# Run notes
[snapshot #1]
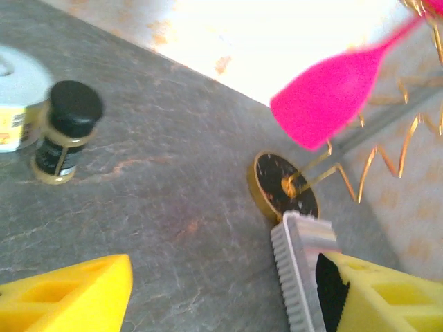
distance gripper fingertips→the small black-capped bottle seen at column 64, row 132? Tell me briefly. Roughly 17.8 centimetres.
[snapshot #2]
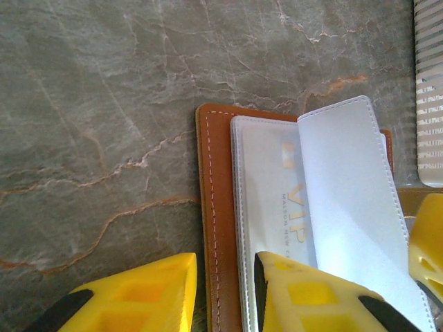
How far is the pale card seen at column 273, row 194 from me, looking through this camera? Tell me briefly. I'd say 11.1 centimetres.
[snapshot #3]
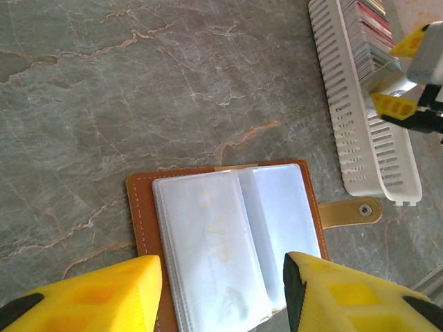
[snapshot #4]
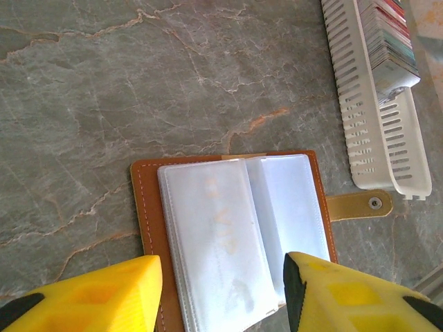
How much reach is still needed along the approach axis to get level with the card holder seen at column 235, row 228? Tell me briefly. 5.8 centimetres ahead.
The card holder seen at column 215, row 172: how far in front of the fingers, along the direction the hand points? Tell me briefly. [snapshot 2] Looks like 2.1 centimetres.
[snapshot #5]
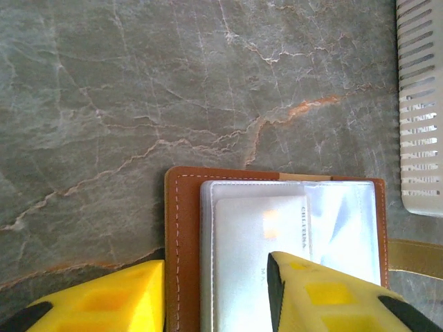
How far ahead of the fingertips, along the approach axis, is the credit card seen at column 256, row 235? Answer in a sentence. The credit card seen at column 256, row 235 is 1.4 centimetres ahead.
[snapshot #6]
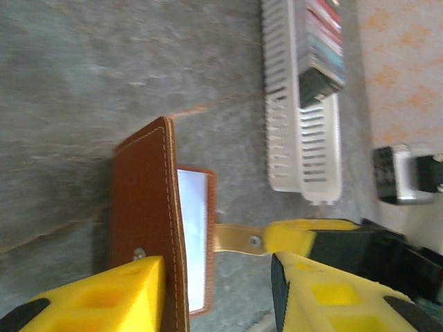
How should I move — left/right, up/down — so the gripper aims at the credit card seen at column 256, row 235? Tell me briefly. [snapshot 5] Slide 1.3 centimetres right and 0.2 centimetres up.
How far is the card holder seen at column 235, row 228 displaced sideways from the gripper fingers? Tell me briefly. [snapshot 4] 0.8 centimetres right or so.
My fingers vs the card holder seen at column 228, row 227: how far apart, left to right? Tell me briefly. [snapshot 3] Should be 0.4 centimetres right.
